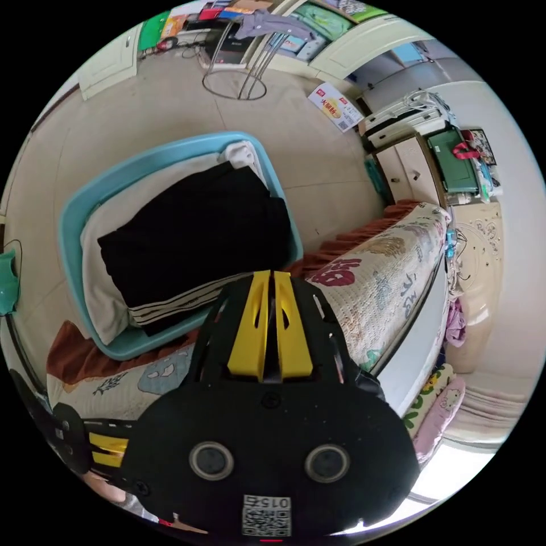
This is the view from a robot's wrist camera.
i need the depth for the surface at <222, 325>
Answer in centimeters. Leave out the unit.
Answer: 7.7
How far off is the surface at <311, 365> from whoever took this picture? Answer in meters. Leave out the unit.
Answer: 0.060
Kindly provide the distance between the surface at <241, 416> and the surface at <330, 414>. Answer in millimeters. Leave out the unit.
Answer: 29
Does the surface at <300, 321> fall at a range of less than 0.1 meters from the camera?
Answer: Yes
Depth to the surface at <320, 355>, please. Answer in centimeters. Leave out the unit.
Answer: 6.3
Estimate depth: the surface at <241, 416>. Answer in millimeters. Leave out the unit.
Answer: 39
